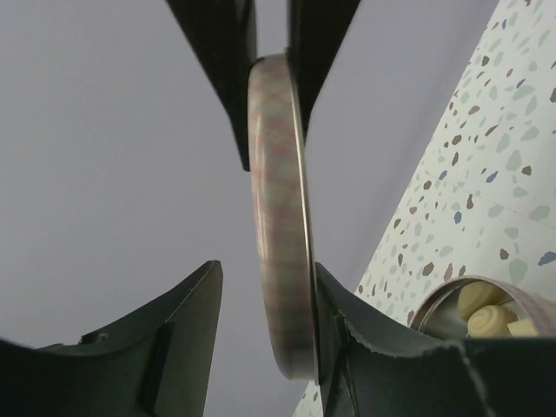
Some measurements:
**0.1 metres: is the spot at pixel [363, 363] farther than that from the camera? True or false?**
false

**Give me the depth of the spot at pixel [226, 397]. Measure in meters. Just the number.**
0.680

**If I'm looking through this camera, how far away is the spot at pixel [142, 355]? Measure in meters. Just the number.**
0.062

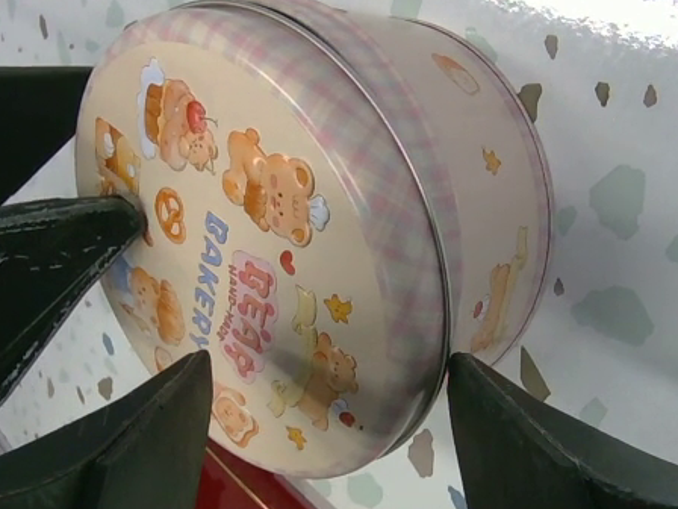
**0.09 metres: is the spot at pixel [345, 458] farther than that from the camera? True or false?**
true

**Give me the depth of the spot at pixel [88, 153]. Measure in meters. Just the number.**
0.178

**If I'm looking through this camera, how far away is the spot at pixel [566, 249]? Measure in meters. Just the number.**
0.173

